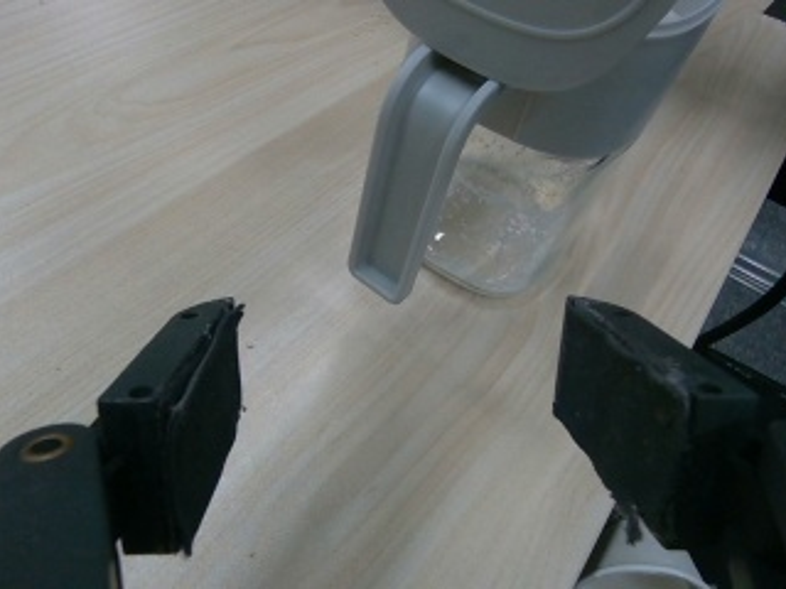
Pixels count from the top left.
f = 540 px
The range from the camera to the handle at pixel 440,94 is 12.7 centimeters.
In real life, the handle at pixel 440,94 is about 6.7 centimeters long.
The span of the handle at pixel 440,94 from edge to edge is 2.1 centimeters.
